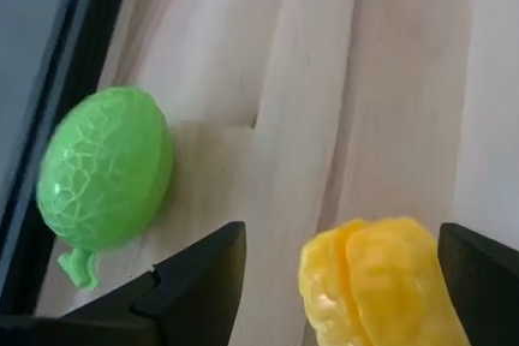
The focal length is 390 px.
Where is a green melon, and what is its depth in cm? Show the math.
Location: (105, 169)
Opposite edges: (54, 232), (159, 109)
Size in pixels = sqrt((159 - 54)^2 + (232 - 109)^2) = 162 px
Real size ≈ 6.2 cm
Depth = focal length * real size / size in pixels = 390 * 6.2 / 162 = 14.9 cm
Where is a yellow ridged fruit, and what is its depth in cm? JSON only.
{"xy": [383, 299], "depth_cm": 11.0}
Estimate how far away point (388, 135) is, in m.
0.162
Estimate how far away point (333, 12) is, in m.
0.181
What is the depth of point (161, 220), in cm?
18.2
